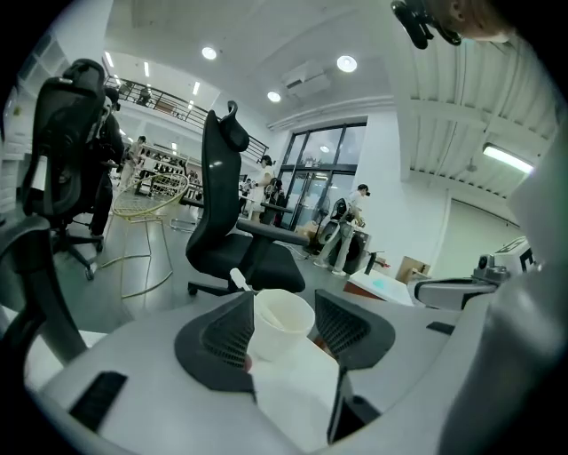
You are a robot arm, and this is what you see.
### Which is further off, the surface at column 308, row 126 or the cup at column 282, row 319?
The surface at column 308, row 126

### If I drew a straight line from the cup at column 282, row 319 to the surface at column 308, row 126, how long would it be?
601 centimetres

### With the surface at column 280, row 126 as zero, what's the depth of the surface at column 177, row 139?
-170 centimetres

